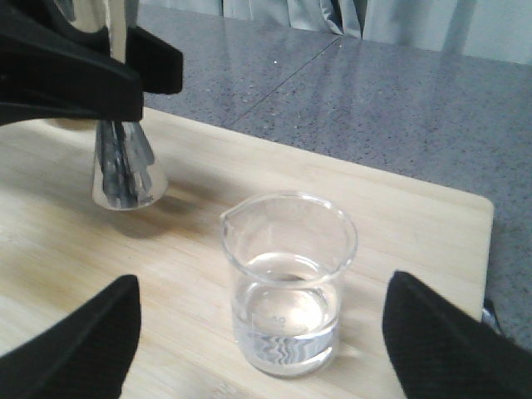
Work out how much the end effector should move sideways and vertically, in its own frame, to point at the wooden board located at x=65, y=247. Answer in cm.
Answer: left 10.7 centimeters, down 3.3 centimeters
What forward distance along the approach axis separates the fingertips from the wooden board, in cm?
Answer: 9.5 centimeters
